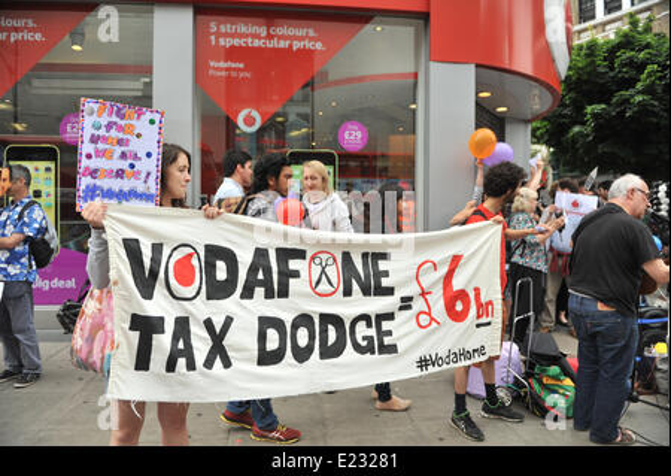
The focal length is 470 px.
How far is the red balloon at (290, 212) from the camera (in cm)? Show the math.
Endpoints: (275, 211), (305, 211)
Actual span ≈ 22.5 cm
Span in pixels = 305 - 275 = 30 px
Depth = focal length * actual span / span in pixels = 470 * 22.5 / 30 = 352.5 cm
